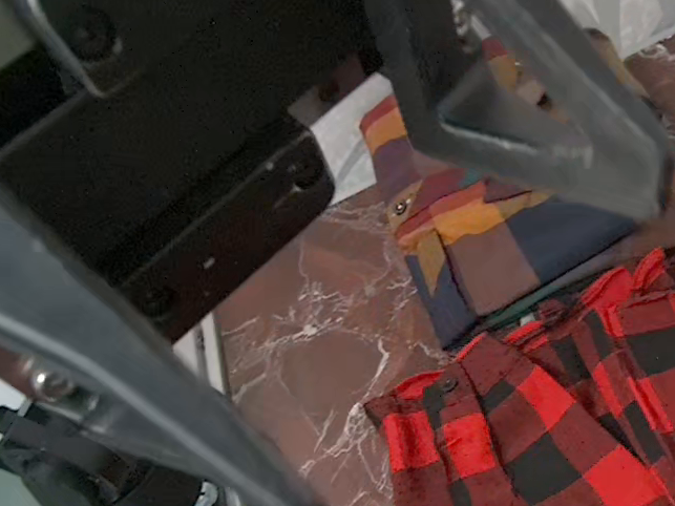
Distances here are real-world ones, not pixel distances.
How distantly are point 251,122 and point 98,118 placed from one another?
0.030 m

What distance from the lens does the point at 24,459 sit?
42.9 centimetres

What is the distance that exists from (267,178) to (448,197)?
17.84 inches

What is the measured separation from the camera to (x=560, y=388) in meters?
0.432

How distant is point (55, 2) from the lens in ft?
0.402

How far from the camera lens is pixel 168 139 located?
0.482 ft

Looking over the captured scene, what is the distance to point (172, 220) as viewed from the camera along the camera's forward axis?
155 mm

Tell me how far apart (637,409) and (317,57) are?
0.321m

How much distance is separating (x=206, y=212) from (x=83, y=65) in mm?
35

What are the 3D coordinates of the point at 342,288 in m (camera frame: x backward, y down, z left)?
(-0.627, 0.031, -0.009)

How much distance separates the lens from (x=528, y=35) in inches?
4.43

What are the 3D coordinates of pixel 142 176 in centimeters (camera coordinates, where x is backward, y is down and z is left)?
(-14.8, -1.1, 3.3)

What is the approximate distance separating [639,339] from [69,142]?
0.390 meters

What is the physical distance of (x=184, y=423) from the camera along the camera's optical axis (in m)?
0.093

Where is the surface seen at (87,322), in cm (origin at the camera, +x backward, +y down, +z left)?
(-9.9, 0.9, 2.9)

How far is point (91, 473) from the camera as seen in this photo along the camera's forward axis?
43.5cm

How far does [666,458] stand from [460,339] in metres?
0.186

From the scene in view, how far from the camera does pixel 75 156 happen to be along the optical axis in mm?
138
